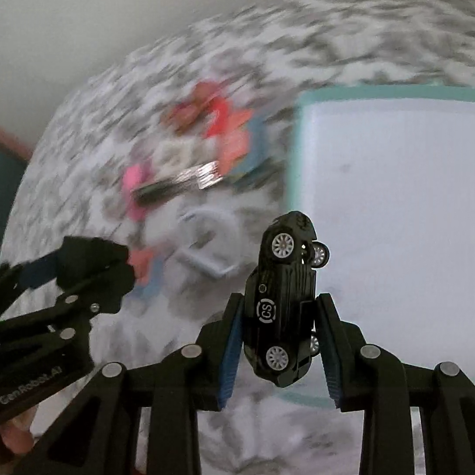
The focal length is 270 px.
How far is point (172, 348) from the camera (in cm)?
20.1
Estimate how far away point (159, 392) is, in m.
0.06
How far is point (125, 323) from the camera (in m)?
0.22
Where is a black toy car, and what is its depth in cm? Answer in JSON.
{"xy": [280, 343], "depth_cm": 9.7}
